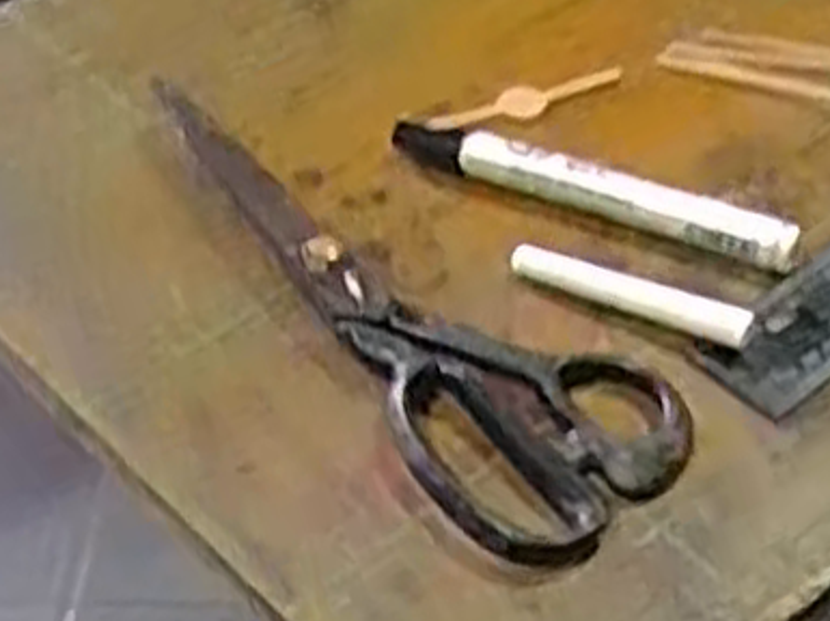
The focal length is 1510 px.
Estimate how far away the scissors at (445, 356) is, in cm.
48.3
